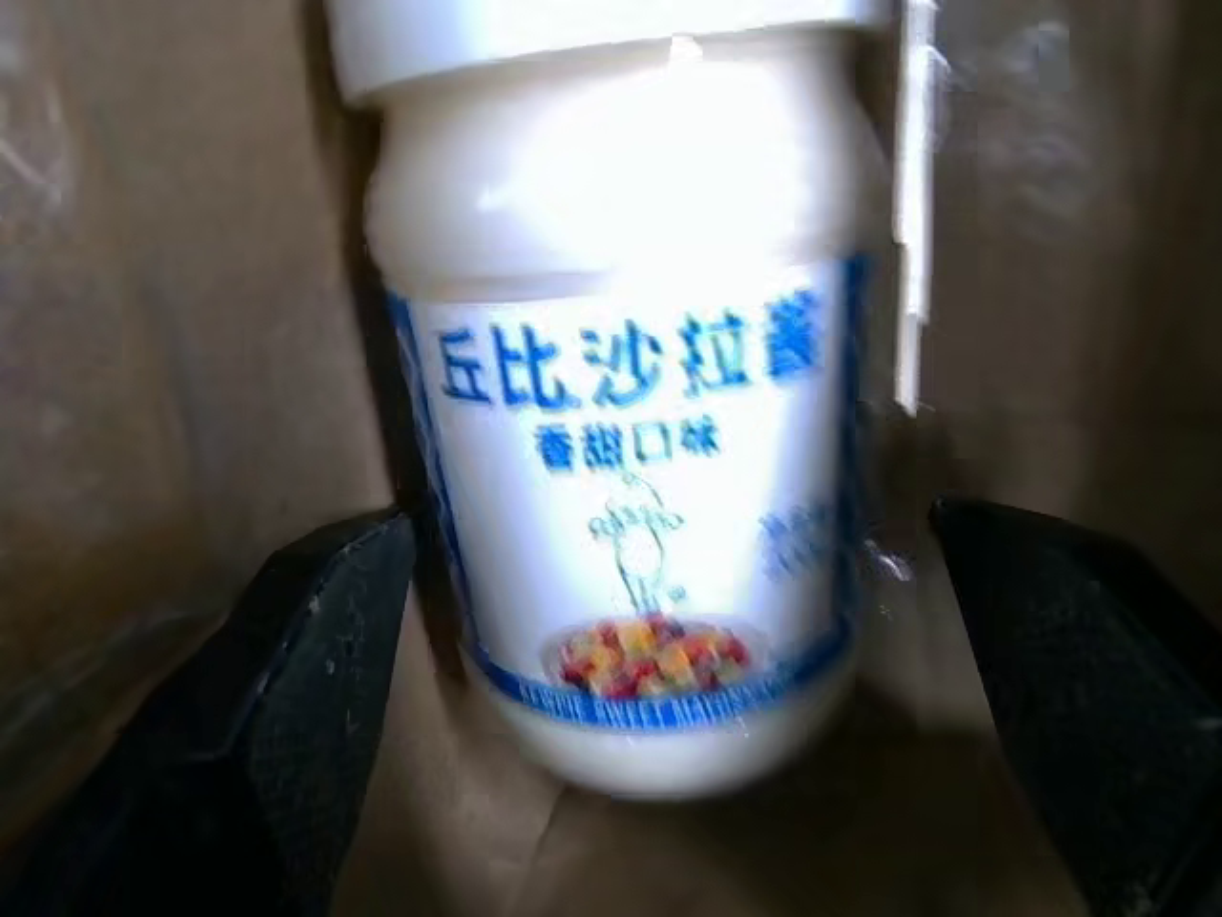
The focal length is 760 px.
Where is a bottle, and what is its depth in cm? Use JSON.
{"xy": [621, 209], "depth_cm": 7.2}
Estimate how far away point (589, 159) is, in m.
0.07
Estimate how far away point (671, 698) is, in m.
0.09
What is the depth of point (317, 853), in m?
0.07
